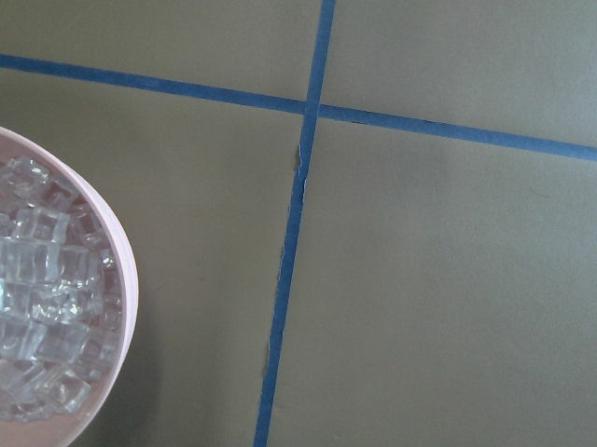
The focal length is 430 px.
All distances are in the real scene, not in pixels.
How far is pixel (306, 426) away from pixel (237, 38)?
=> about 297 mm
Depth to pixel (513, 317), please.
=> about 331 mm
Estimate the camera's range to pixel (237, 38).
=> about 322 mm
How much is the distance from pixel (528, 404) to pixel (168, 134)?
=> about 344 mm
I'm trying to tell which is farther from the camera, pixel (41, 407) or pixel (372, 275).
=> pixel (372, 275)
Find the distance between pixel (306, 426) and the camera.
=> about 328 mm
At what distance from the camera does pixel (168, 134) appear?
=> about 321 mm
